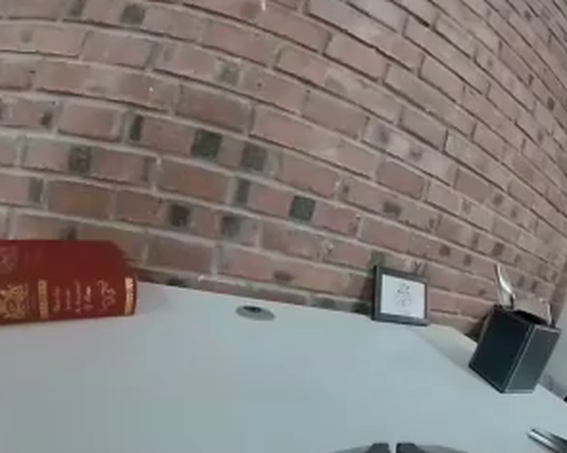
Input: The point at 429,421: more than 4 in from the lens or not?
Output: Yes.
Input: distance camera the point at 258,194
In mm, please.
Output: I'd estimate 511 mm.
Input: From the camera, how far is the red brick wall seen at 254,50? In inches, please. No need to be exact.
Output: It's 19 in away.
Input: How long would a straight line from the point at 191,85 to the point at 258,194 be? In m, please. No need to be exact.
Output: About 0.20 m.
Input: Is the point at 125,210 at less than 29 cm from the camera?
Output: No.
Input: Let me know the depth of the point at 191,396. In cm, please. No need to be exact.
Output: Approximately 23 cm.
